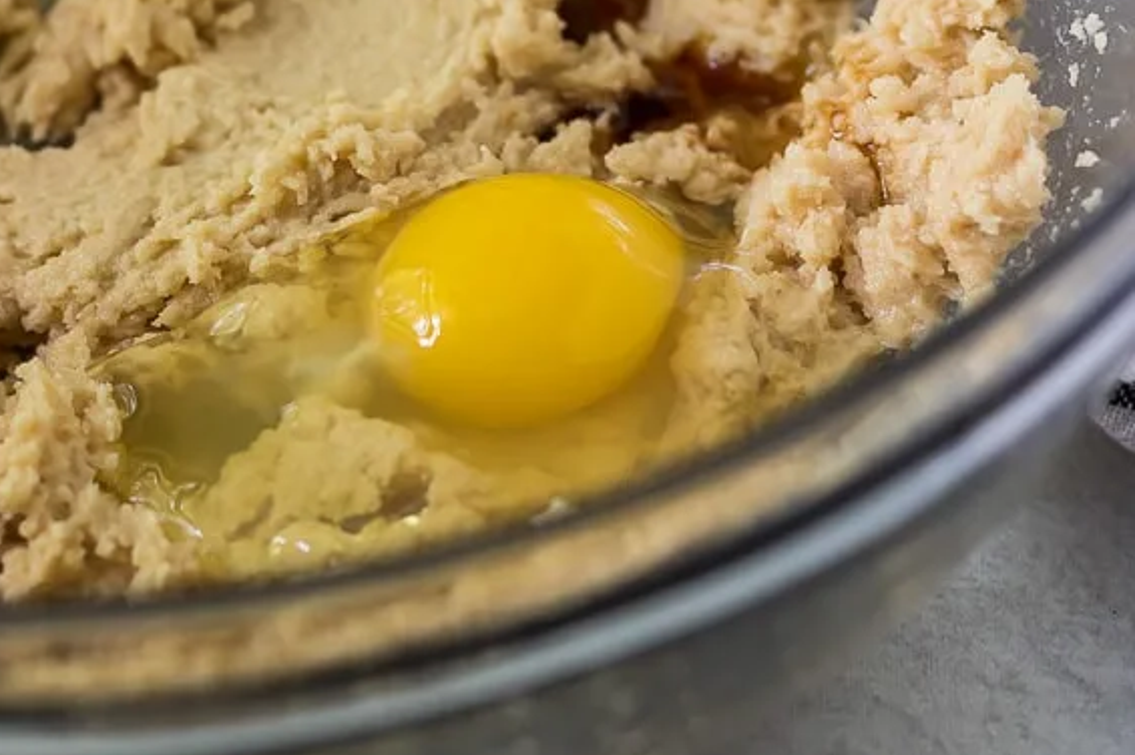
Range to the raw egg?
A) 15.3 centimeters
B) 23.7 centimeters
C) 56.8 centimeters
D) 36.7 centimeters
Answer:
D)
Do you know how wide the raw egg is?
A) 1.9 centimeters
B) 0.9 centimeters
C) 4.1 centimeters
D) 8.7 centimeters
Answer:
C)
